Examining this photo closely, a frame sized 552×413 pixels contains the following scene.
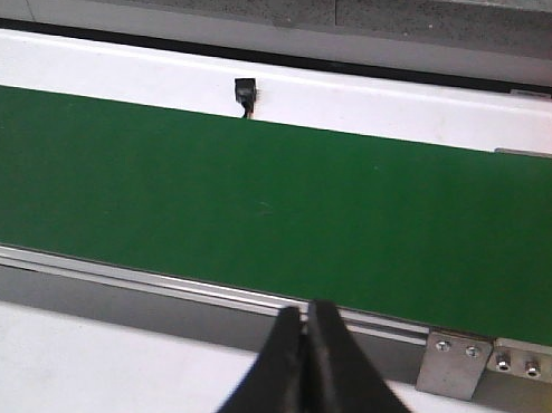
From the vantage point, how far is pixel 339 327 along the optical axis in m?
0.10

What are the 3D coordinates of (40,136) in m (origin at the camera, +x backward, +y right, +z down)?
(-0.418, -0.173, -0.052)

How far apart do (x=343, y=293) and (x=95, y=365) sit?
0.17 metres

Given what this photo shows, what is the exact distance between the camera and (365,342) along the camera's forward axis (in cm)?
31.8

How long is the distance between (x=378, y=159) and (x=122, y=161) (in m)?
0.18

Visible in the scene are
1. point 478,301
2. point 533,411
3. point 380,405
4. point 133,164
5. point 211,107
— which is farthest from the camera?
point 211,107

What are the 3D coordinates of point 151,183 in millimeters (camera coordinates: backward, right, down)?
(-377, -84, -16)

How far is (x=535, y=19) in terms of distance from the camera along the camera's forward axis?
18.23 inches

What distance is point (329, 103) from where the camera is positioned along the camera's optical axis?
1.773 ft

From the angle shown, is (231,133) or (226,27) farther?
(226,27)

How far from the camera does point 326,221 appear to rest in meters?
0.34

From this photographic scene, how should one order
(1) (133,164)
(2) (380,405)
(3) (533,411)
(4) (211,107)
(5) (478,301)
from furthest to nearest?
1. (4) (211,107)
2. (1) (133,164)
3. (3) (533,411)
4. (5) (478,301)
5. (2) (380,405)

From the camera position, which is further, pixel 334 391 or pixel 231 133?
pixel 231 133

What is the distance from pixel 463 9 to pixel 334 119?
0.488 ft

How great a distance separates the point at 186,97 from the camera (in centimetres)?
55.9

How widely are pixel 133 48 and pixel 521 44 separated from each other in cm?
40.6

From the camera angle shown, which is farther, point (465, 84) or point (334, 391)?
point (465, 84)

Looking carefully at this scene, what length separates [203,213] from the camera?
1.166 feet

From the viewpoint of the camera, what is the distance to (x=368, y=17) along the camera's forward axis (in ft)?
1.66

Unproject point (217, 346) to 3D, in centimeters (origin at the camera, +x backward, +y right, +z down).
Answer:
(-37.1, -3.9, 9.3)

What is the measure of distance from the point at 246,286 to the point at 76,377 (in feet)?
0.45

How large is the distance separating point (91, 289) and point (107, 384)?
6.1 cm

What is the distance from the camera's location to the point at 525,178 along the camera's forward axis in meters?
0.36
